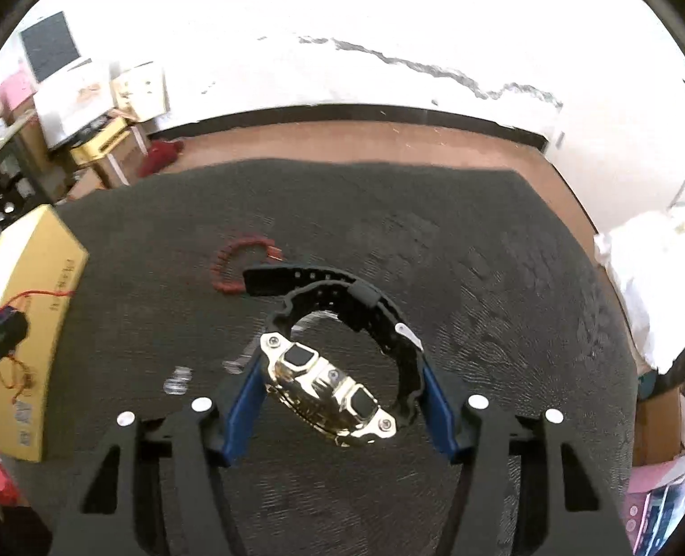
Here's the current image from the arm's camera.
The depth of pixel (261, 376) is 9.1 centimeters.
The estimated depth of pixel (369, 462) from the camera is 15.3 centimeters.
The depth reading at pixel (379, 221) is 27.0 centimeters.
